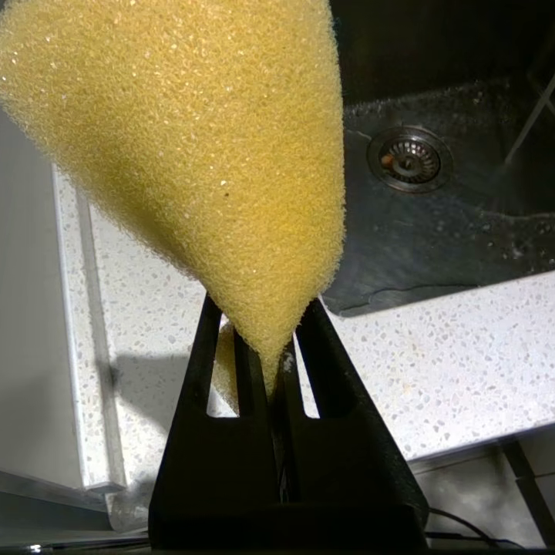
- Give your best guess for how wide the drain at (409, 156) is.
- Maybe 0.115 metres.
